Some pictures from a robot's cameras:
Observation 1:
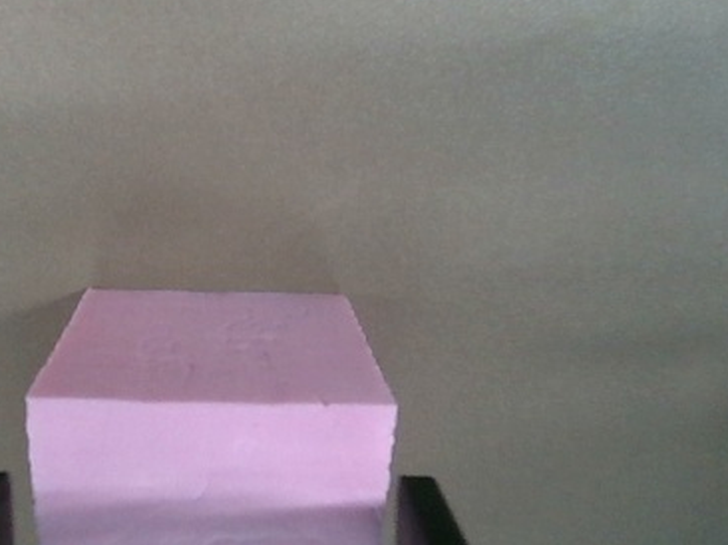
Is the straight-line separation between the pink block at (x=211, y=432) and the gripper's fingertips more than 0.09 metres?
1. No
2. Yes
1. No
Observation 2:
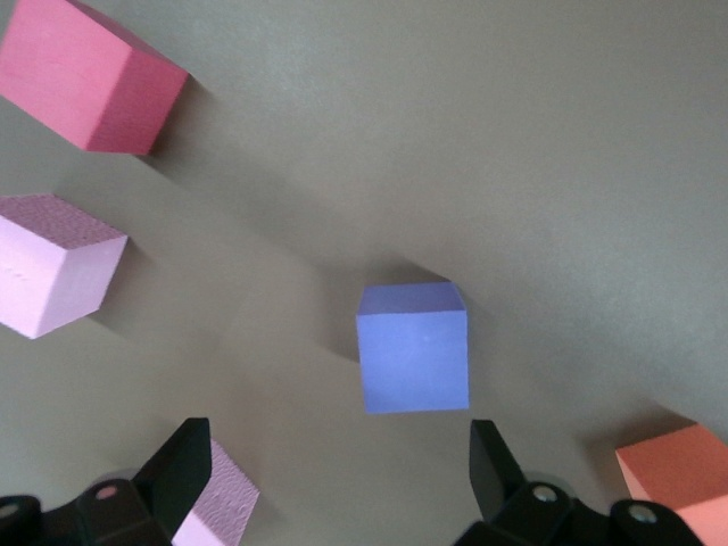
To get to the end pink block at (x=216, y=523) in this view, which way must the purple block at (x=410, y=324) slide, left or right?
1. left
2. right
1. left
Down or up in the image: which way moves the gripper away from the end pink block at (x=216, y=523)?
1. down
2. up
2. up
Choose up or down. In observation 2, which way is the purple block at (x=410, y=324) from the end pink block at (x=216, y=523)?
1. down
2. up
2. up
